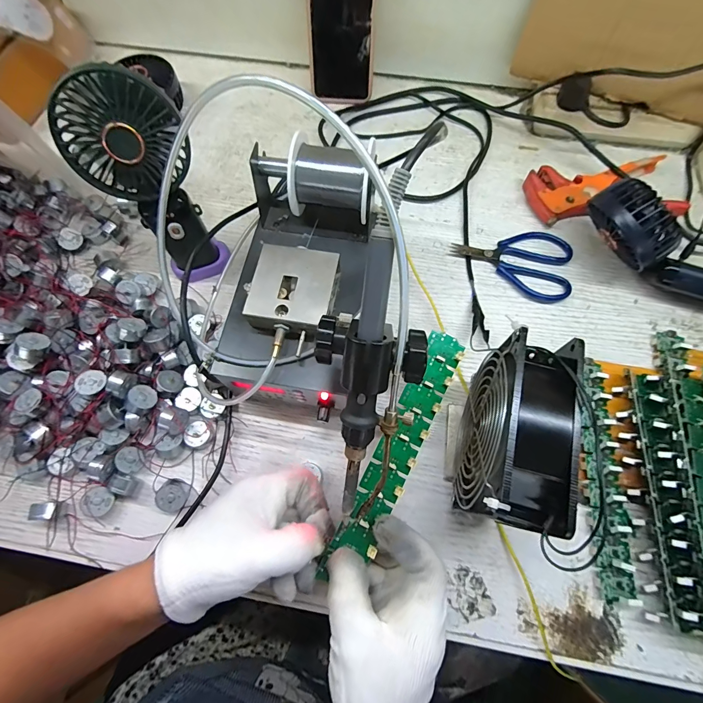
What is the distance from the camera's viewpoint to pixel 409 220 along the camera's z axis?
41.7cm

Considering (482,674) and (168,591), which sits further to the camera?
(482,674)

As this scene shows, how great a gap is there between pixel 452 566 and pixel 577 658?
106 mm

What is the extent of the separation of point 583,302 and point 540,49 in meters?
0.308

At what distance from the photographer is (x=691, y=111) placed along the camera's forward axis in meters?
0.405

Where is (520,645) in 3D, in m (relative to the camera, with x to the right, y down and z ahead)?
(0.129, 0.223, 0.275)

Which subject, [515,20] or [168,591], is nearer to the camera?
[168,591]

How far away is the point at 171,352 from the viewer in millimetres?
338

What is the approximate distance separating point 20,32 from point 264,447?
54.6 centimetres

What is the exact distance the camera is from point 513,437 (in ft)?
0.676

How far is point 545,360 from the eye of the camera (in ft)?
0.771

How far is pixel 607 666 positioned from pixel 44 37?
833 mm

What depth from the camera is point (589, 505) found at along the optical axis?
303 mm

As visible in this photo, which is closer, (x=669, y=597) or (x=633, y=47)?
(x=669, y=597)

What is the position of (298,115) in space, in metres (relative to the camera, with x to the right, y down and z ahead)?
(-0.071, -0.314, 0.483)

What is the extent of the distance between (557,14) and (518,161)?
14.6cm

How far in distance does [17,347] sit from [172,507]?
189 millimetres

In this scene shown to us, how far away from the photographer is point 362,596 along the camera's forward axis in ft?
0.747

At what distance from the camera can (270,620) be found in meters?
0.456

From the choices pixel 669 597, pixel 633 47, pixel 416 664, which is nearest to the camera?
pixel 416 664

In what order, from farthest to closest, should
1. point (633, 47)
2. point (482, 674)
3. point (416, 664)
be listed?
point (482, 674) → point (633, 47) → point (416, 664)

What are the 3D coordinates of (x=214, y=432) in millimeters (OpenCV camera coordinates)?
(-125, 74, 332)

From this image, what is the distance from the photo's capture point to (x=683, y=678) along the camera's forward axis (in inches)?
10.42
